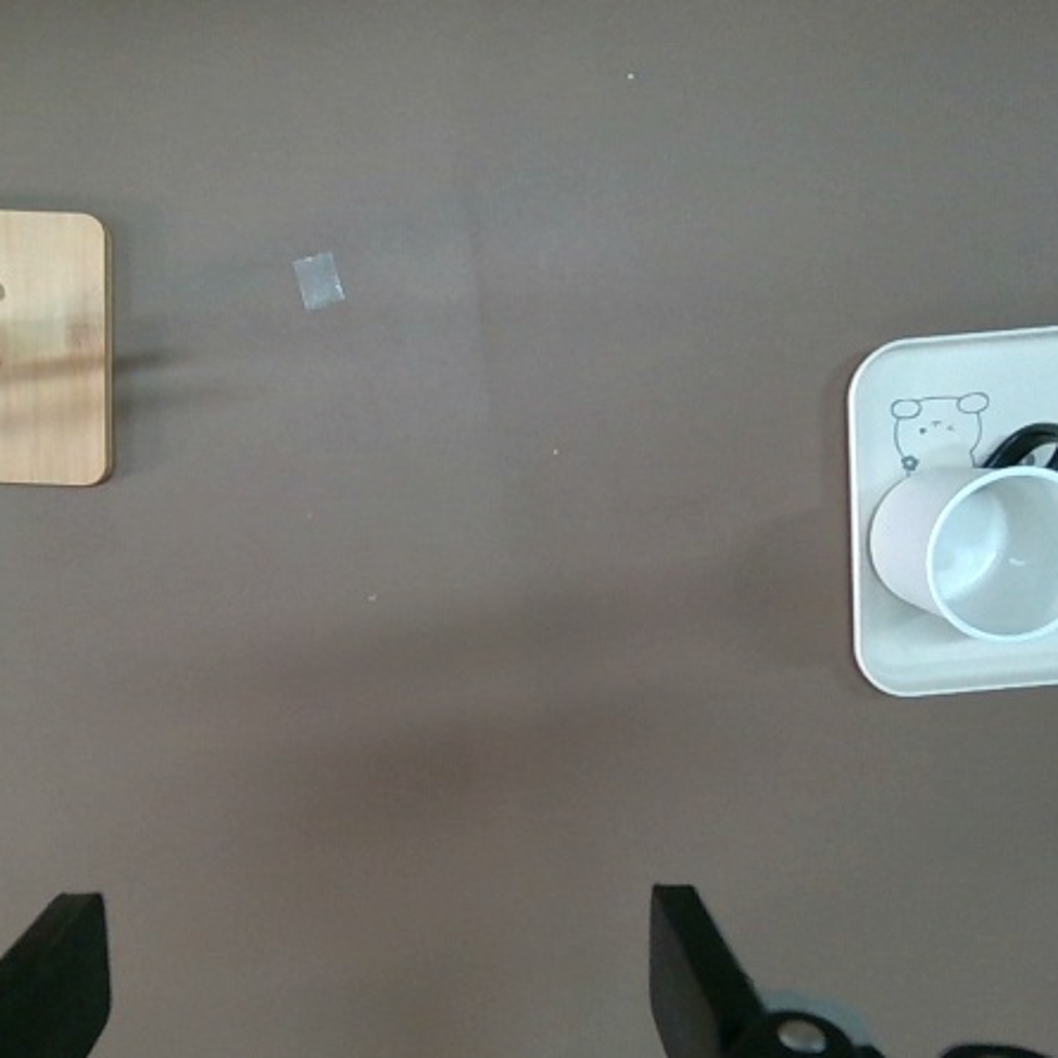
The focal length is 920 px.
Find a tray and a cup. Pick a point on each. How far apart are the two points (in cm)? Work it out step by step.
Tray: at (928, 398), depth ≈ 55.5 cm
Cup: at (992, 545), depth ≈ 56.9 cm
Difference in the image plane ≈ 10.1 cm
Depth difference = 56.9 - 55.5 = 1.4 cm
Straight-line distance = sqrt(difference in the image plane^2 + depth difference^2) = sqrt(10.1^2 + 1.4^2) = 10.2 cm
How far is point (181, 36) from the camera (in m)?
0.531
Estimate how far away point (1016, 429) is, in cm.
55.8
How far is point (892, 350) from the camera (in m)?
0.551
